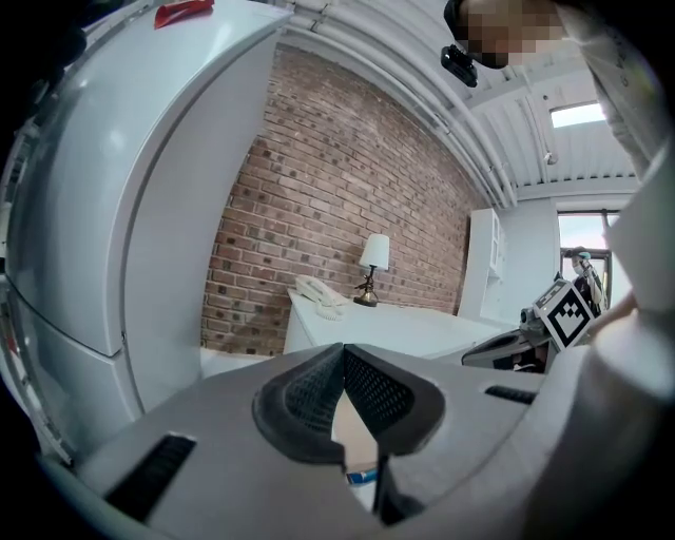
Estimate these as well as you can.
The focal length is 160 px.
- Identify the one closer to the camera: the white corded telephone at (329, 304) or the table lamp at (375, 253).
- I'd say the white corded telephone.
